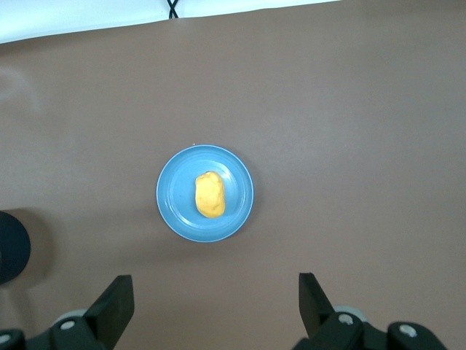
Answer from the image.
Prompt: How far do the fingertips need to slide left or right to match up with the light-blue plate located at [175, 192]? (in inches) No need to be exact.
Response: Left 4 inches

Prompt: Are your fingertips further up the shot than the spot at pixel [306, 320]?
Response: Yes

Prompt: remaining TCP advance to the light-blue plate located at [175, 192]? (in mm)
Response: 426 millimeters

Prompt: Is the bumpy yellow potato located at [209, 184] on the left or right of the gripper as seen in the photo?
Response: Left

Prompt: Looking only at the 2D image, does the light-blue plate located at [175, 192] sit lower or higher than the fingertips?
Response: Higher

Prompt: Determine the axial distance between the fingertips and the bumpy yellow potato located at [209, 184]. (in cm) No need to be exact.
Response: 39 centimeters

